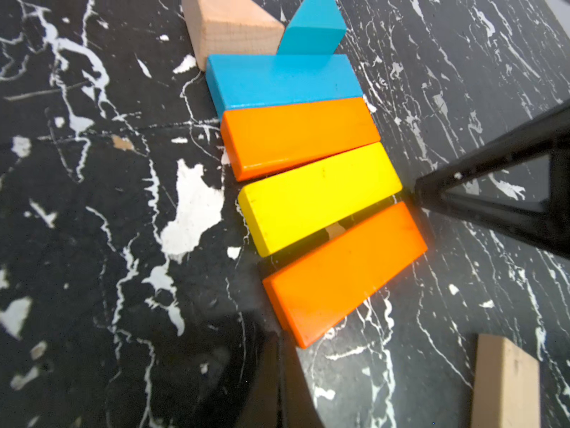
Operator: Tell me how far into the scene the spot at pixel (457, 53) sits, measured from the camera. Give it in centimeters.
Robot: 24.1 centimeters.
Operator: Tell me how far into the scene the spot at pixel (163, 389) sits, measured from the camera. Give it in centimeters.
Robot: 8.7 centimeters.
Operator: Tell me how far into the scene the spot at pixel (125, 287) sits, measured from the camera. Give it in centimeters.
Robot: 9.0 centimeters.
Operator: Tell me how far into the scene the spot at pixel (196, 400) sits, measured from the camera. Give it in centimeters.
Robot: 9.0 centimeters.
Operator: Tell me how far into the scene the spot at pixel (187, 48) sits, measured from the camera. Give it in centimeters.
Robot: 12.7 centimeters.
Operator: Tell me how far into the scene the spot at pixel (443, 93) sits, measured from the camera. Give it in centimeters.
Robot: 21.0 centimeters.
